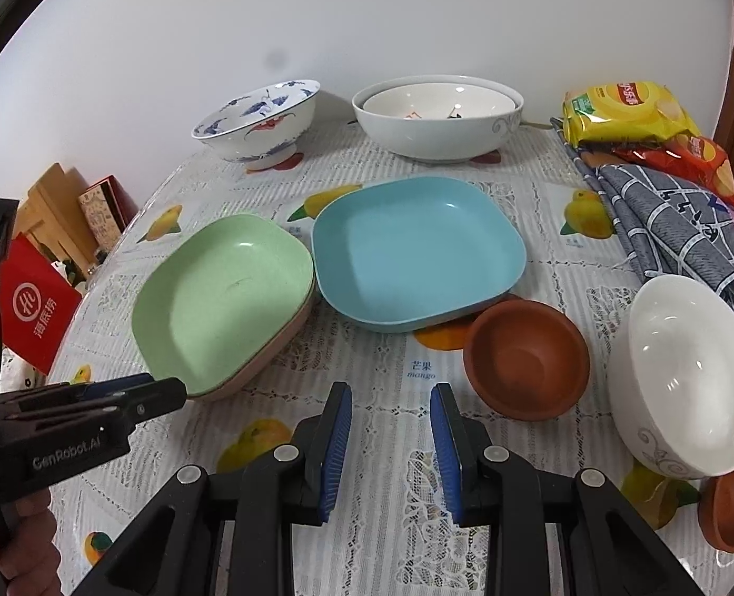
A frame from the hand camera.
The pink plate at (279, 344) is it farther from camera than the point at (493, 122)?
1. No
2. Yes
1.
The blue plate at (416, 252) and the pink plate at (279, 344): distance?
1. 123 mm
2. 253 mm
1.
Distance of the blue plate at (416, 252) from the lens?
1. 442 mm
2. 246 mm
2.
How far are the point at (387, 576) and the point at (182, 361) from each other?
1. 103 mm
2. 199 mm
2.
What's the distance to the point at (554, 110) from the camera position?
1. 842 mm
2. 557 mm
3. 1271 mm
4. 369 mm
4.
For this image, is the point at (192, 301) less than 400 mm away from the camera?
1. Yes
2. No
1.
In this image, is the point at (182, 361) over 100 mm away from the camera?
1. Yes
2. No
1.
